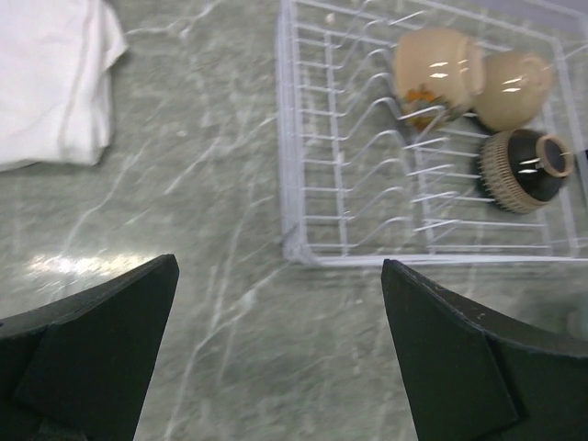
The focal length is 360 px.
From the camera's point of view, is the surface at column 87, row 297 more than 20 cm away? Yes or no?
No.
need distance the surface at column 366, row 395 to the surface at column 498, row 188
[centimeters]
28.9 cm.
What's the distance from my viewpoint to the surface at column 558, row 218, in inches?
20.4 in.
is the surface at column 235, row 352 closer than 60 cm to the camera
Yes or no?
Yes.
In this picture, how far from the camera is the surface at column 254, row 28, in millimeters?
422 mm.
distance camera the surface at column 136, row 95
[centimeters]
36.1 cm.
